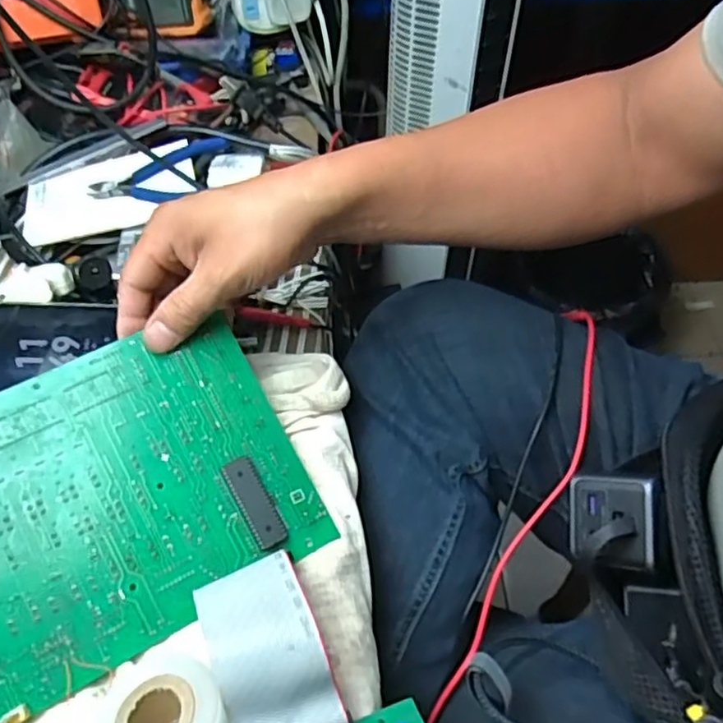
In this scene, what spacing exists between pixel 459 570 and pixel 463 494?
52 millimetres

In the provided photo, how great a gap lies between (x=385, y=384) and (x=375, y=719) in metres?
0.23

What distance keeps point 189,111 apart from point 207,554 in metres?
0.39

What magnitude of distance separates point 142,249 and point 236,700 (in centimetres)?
23.9

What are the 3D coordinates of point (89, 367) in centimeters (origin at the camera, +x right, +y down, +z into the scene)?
(-15.6, 0.4, 35.9)

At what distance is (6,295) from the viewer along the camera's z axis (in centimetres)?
41.7

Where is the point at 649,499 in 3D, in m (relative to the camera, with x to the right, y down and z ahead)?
(0.155, 0.075, 0.366)

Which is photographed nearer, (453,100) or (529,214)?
(529,214)

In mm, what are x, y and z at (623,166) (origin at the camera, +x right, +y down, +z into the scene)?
(154, -115, 404)

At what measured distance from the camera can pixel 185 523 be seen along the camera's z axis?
351 mm

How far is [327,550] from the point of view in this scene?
0.37 metres

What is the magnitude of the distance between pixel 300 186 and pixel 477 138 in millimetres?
114

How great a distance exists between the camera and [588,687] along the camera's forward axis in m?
0.43

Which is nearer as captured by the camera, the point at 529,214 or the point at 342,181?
the point at 342,181

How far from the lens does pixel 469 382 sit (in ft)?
1.55

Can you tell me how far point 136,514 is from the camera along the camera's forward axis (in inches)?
13.60

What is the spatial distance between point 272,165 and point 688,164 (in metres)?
0.34

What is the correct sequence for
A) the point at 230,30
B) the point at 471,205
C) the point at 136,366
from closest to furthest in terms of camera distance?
the point at 136,366, the point at 471,205, the point at 230,30

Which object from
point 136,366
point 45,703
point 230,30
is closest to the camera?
point 45,703

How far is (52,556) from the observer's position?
327 millimetres

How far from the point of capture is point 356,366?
1.616ft

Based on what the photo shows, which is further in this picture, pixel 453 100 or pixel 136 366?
pixel 453 100

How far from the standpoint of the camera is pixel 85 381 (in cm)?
35.7
